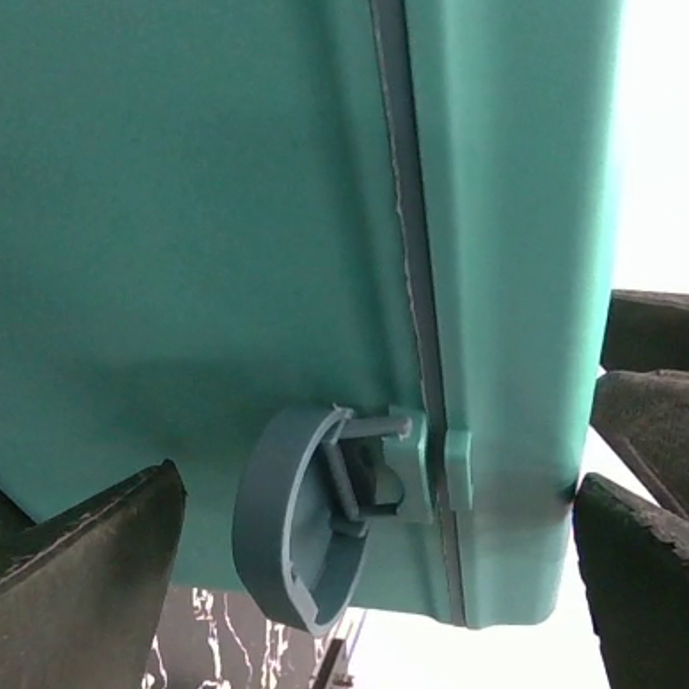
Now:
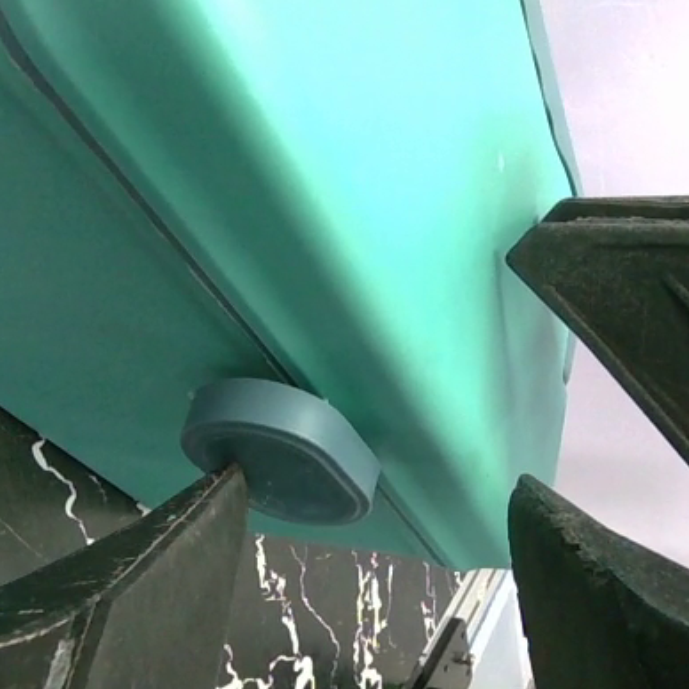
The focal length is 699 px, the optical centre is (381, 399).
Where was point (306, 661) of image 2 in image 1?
[225, 686]
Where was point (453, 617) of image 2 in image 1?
[335, 637]
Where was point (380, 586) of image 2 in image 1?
hidden
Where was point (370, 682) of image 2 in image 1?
out of view
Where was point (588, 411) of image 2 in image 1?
hidden
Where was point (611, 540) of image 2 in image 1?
on the gripper
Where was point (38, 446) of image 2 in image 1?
hidden
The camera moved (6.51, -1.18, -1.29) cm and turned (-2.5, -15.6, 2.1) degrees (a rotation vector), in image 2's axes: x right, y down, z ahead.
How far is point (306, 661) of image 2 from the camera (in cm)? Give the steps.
Same point in image 1: (225, 686)
Lens distortion: small
Without the rotation = (225, 686) rotated by (2.5, 15.6, -2.1) degrees = (428, 647)
Shift in x = 428 - 306 = 122 px
Pixels from centre = 428 - 381 = 47 px
Depth = (focal length × move right - pixels from centre × move ahead) / shift = (699 × 6.51 - 47 × (-1.29)) / 122 = (4550.49 - (-60.63)) / 122 = 4611.12 / 122 = 37.8 cm
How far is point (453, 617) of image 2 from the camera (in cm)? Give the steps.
Same point in image 1: (335, 637)
Lens distortion: small
Without the rotation = (335, 637) rotated by (2.5, 15.6, -2.1) degrees = (535, 606)
Shift in x = 535 - 453 = 82 px
Pixels from centre = 535 - 381 = 154 px
Depth = (focal length × move right - pixels from centre × move ahead) / shift = (699 × 6.51 - 154 × (-1.29)) / 82 = (4550.49 - (-198.66)) / 82 = 4749.15 / 82 = 57.9 cm
